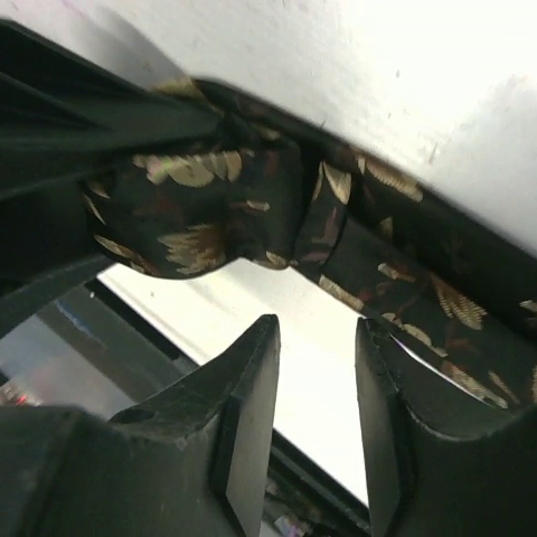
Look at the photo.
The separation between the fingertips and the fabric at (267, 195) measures 44 mm.
